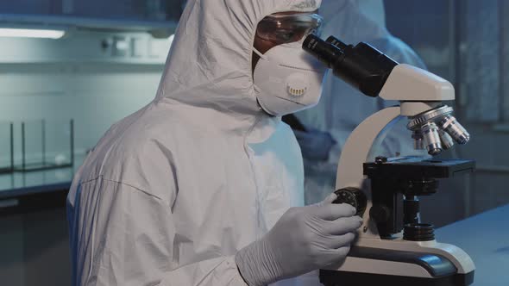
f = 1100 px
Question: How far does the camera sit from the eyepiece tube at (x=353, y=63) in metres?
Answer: 1.64

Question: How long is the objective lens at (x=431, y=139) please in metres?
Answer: 0.05

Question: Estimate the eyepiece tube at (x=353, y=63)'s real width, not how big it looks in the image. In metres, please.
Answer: 0.06

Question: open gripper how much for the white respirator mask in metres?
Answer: 0.12

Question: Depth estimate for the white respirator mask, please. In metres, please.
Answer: 1.78

